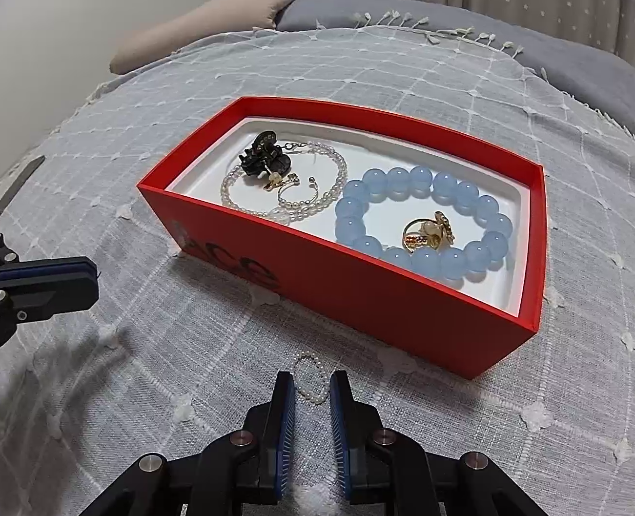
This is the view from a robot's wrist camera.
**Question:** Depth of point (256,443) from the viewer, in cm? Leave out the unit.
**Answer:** 7.0

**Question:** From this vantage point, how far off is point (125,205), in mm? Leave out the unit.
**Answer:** 202

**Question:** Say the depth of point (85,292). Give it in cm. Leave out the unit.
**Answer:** 10.2

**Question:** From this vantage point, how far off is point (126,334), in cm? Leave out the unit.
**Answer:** 13.9

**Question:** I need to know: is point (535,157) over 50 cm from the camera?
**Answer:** no

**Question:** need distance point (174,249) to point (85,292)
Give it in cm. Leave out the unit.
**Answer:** 7.5

